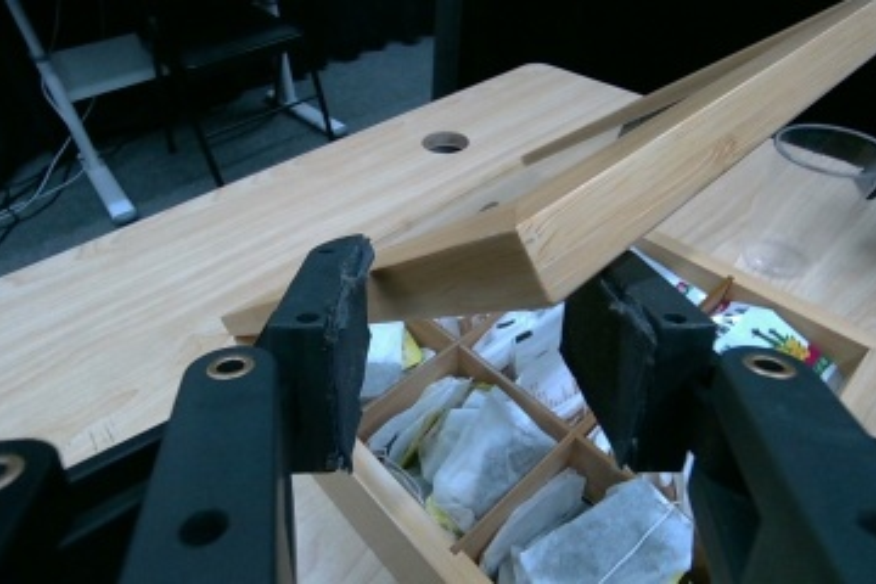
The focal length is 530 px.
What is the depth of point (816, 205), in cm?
34.6
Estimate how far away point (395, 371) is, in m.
0.258
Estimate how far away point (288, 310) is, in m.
0.083
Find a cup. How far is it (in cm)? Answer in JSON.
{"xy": [801, 203], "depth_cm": 35.1}
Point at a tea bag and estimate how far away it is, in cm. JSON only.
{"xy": [504, 444], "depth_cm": 22.5}
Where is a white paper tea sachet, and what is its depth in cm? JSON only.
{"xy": [553, 504], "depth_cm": 21.9}
